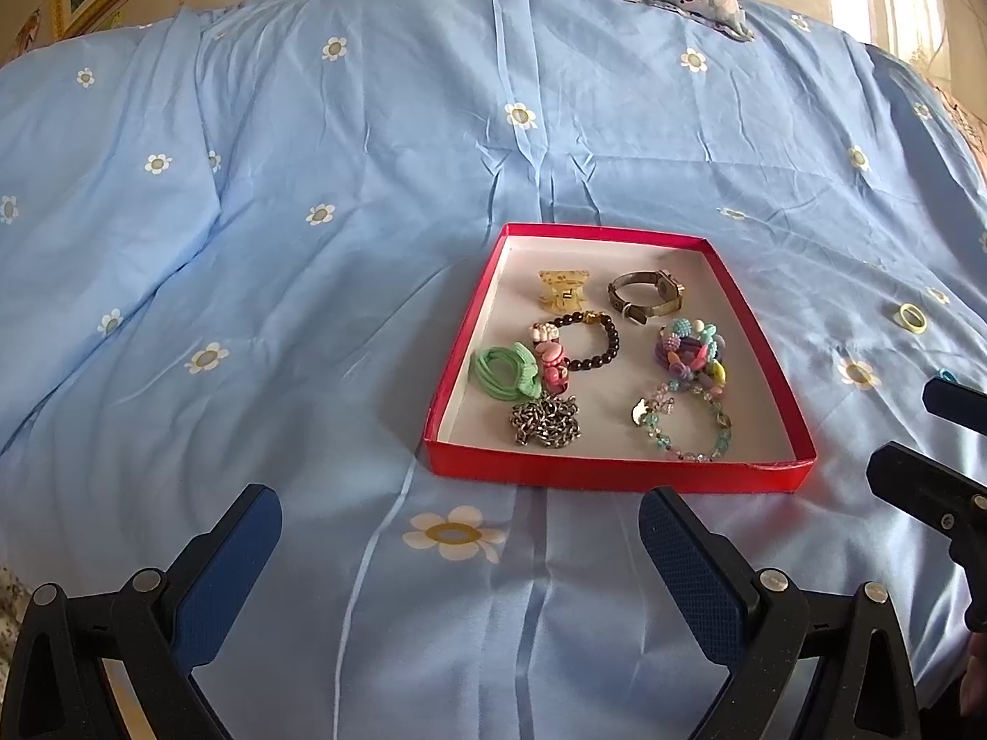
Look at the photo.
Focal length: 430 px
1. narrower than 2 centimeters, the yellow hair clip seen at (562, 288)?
no
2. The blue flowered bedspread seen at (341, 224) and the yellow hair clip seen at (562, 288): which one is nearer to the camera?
the yellow hair clip
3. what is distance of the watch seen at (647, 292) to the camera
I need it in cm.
34.2 centimeters
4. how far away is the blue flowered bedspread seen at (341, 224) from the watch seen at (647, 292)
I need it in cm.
41.3 centimeters
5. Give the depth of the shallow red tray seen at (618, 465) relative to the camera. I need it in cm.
18.5 centimeters
